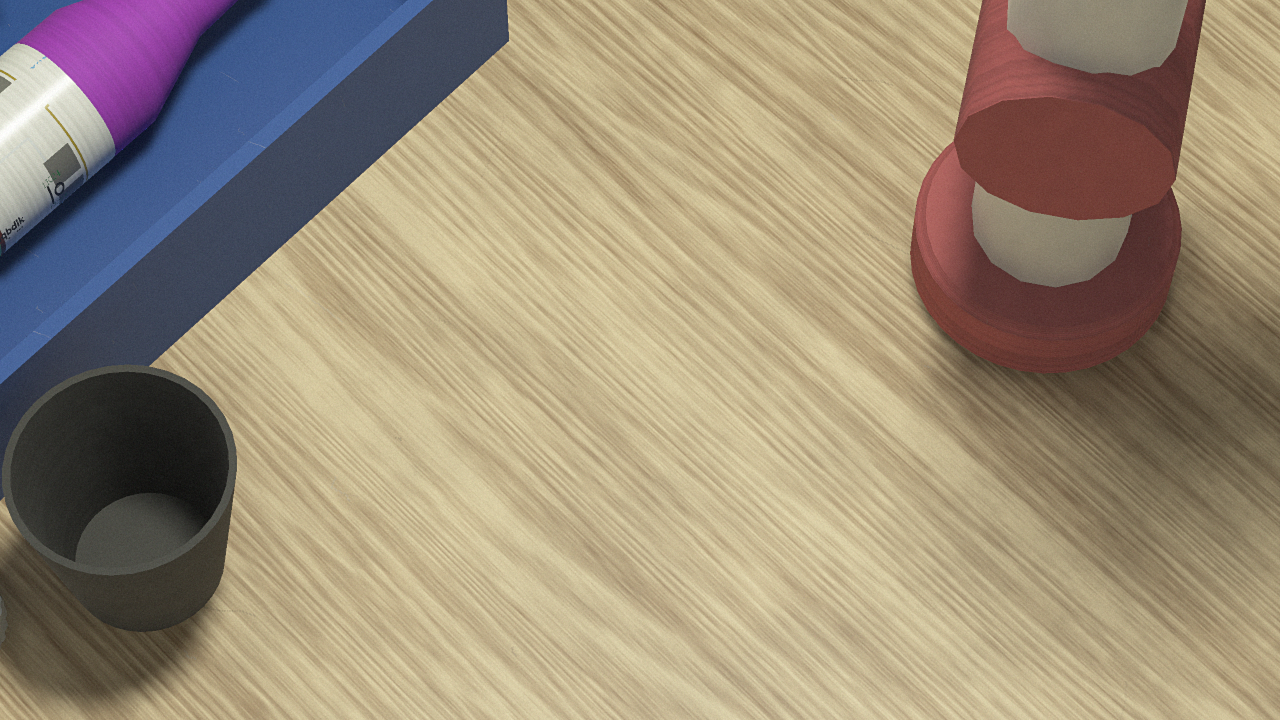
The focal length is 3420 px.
Question: Looking at this photo, what's the depth of the cup? (in meters)
Answer: 1.34

Question: Please work out how wide the cup is. (in meters)
Answer: 0.09

